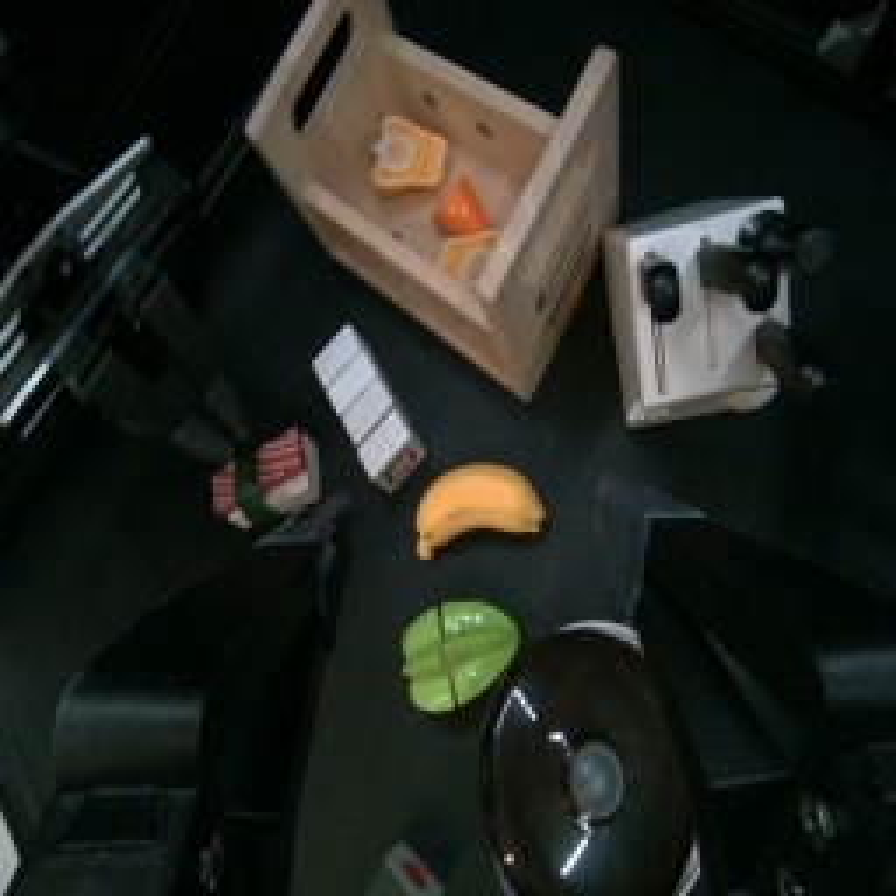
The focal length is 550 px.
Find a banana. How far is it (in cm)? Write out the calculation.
Location: (488, 512)
Edges: (413, 521), (532, 491)
Span in pixels = sqrt((532 - 413)^2 + (521 - 491)^2) = 123 px
Physical span ≈ 8.5 cm
Distance from the camera = focal length * physical span / span in pixels = 550 * 8.5 / 123 = 38.0 cm
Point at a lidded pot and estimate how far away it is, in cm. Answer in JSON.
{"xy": [579, 761], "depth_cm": 27.6}
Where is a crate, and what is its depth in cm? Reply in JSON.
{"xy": [439, 183], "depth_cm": 45.0}
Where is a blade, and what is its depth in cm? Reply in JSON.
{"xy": [663, 292], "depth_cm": 21.9}
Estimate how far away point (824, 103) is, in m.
0.39
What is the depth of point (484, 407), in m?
0.42
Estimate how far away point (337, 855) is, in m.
0.38
